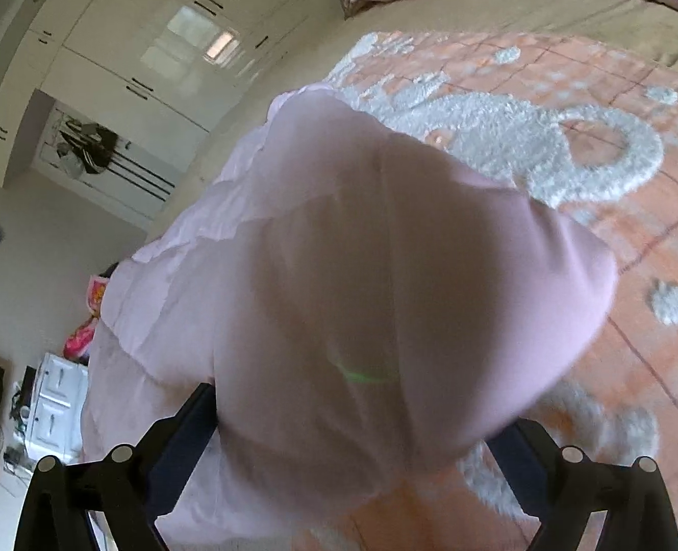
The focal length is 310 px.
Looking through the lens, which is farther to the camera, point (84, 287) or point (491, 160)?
point (84, 287)

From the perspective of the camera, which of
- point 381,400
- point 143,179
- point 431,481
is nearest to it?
point 381,400

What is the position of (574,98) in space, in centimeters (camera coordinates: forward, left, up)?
(12.5, -13.9, 11.1)

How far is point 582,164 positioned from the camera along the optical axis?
0.109m

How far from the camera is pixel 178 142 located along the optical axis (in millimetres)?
2096

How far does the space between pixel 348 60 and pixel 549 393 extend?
0.532 m

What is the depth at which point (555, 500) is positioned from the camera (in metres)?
0.041

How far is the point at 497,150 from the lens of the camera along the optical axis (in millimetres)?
152

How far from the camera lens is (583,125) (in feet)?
0.378

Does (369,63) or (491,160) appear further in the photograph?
(369,63)

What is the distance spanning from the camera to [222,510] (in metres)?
0.095

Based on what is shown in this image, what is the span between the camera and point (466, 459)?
4.01 inches

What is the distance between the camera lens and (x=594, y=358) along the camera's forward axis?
80 millimetres

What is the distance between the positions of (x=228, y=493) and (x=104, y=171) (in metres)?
3.426

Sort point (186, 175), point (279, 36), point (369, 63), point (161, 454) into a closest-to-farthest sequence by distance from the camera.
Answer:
1. point (161, 454)
2. point (369, 63)
3. point (186, 175)
4. point (279, 36)

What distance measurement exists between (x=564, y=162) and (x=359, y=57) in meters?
0.417

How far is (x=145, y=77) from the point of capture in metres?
1.641

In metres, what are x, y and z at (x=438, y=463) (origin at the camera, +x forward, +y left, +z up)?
(0.076, -0.029, -0.055)

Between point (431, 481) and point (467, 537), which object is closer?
point (467, 537)

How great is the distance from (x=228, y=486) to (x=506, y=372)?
10.8 cm

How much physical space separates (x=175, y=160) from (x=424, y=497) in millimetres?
2703

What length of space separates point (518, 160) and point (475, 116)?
6.2 cm

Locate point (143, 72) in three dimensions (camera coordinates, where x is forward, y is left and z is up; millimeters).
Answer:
(1609, 1446, 1535)
